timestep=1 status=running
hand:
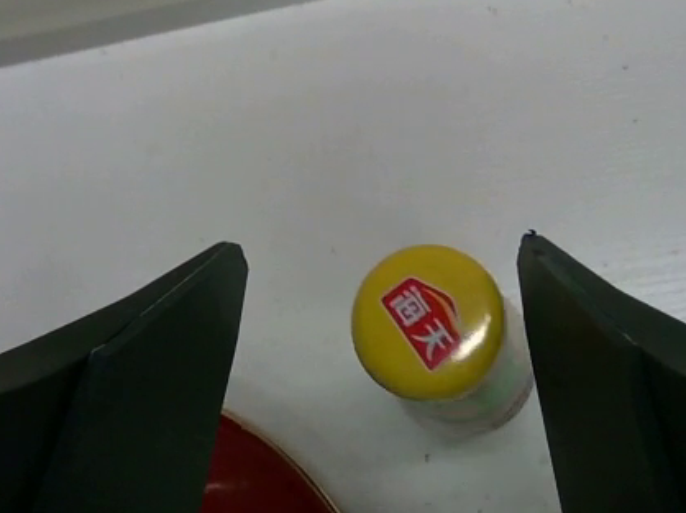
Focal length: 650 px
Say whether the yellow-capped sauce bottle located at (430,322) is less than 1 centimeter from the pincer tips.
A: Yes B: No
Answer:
B: No
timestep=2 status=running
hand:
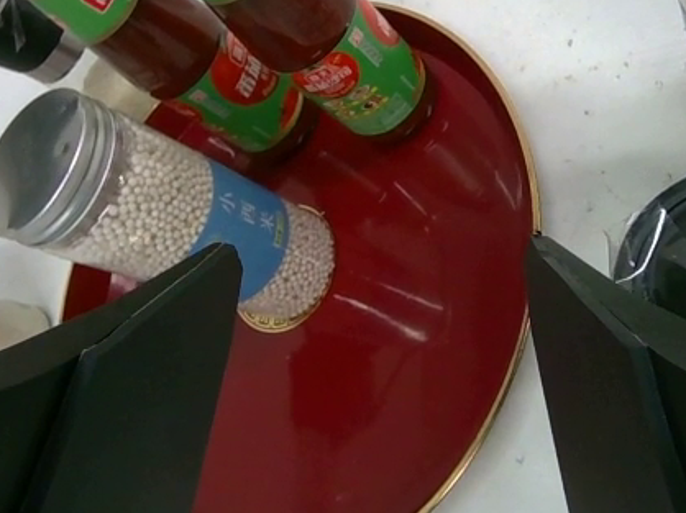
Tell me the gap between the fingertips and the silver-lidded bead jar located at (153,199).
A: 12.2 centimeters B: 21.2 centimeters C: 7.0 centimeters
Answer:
A: 12.2 centimeters
